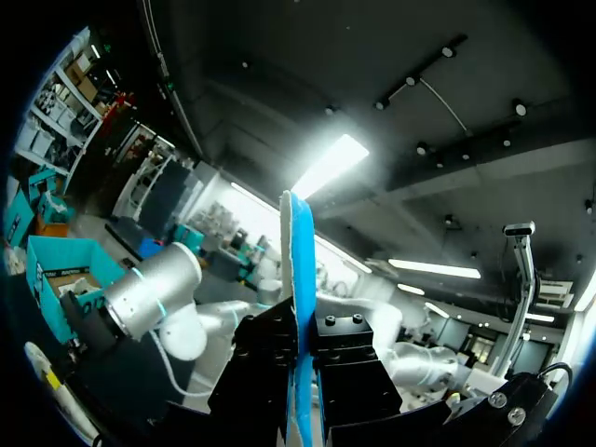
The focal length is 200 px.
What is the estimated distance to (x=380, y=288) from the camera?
5.778 meters

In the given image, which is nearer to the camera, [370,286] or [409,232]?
[409,232]

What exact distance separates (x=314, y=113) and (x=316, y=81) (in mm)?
555

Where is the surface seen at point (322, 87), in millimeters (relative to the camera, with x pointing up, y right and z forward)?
(1813, 248, 2040)

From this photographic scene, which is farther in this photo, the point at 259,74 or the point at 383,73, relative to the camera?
the point at 259,74

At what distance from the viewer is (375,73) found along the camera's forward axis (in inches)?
58.30

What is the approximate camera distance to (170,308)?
0.245 m

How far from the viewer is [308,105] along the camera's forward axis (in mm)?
2445

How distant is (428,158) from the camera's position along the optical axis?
204.6 cm

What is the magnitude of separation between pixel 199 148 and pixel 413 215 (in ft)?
18.706

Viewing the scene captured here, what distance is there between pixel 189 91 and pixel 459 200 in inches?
219.19

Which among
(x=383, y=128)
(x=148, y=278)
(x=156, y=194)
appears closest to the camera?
(x=148, y=278)

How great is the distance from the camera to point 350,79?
173.5cm

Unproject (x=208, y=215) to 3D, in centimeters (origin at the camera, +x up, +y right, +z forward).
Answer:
(34.9, -251.6, 478.5)

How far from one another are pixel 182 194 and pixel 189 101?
3.366 metres

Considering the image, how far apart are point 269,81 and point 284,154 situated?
161.3 cm

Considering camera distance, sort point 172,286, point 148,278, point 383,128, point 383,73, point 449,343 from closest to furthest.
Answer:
point 148,278, point 172,286, point 383,73, point 383,128, point 449,343

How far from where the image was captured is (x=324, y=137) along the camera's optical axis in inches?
111.88

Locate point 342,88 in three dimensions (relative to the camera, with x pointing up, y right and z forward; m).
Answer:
(1.702, 0.471, 1.907)

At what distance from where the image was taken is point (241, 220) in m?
5.085

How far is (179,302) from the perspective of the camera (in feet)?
0.862

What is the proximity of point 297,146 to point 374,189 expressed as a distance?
1576 millimetres
